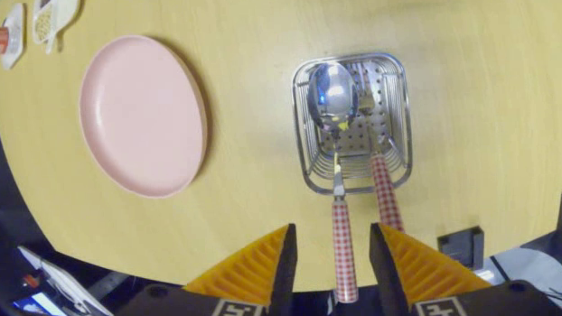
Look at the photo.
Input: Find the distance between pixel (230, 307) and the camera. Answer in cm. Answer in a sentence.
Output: The camera sees pixel (230, 307) at a depth of 7.9 centimetres.
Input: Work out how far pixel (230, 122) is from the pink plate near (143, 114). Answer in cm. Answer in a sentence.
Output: The straight-line distance between pixel (230, 122) and the pink plate near (143, 114) is 11.9 centimetres.
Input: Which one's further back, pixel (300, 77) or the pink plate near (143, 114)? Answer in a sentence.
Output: When pixel (300, 77) and the pink plate near (143, 114) are compared by camera distance, the farther is the pink plate near (143, 114).
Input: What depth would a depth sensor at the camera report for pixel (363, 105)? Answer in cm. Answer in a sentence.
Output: The camera sees pixel (363, 105) at a depth of 26.3 centimetres.
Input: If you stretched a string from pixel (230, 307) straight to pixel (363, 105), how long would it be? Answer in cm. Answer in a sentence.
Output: The distance separating pixel (230, 307) and pixel (363, 105) is roughly 23.6 centimetres.
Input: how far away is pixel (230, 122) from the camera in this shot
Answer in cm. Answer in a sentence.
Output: Along the camera's viewing axis, pixel (230, 122) is 30.9 centimetres out.
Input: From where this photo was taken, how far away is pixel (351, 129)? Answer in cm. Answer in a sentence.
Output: Along the camera's viewing axis, pixel (351, 129) is 27.2 centimetres out.
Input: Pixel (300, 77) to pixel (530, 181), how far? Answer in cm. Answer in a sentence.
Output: A straight line from pixel (300, 77) to pixel (530, 181) would be 30.2 centimetres long.
